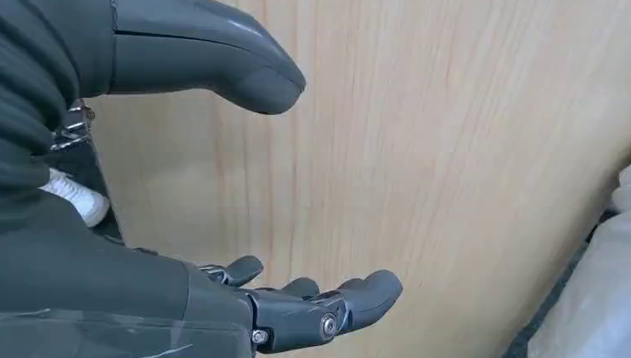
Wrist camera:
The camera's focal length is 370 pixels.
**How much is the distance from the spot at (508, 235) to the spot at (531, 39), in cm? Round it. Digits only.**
20

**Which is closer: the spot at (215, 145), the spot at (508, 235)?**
spot at (215, 145)

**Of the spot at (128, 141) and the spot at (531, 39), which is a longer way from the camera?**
spot at (531, 39)

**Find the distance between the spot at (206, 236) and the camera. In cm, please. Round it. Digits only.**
18

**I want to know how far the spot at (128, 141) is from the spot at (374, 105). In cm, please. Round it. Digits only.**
11

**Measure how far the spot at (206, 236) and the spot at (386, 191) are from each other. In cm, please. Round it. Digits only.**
11

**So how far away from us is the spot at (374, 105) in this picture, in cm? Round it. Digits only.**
18

